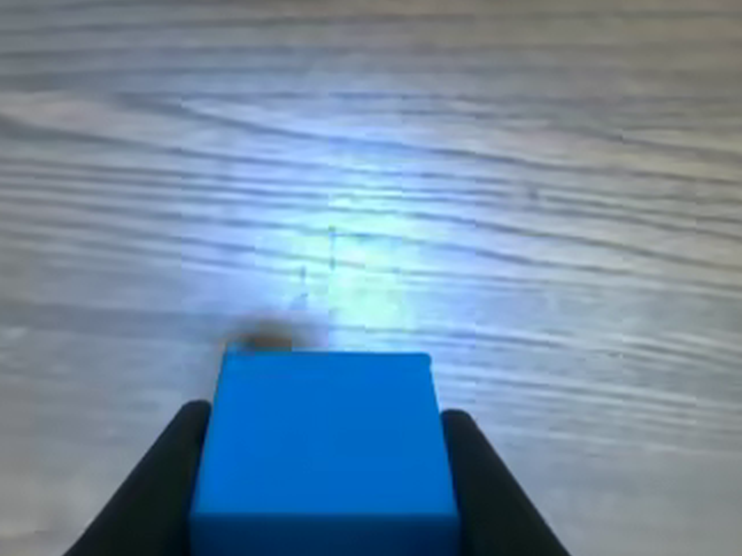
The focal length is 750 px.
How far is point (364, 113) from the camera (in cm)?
23.6
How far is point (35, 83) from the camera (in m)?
0.23
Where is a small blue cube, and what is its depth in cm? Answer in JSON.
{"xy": [325, 527], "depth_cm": 6.9}
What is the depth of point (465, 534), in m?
0.07
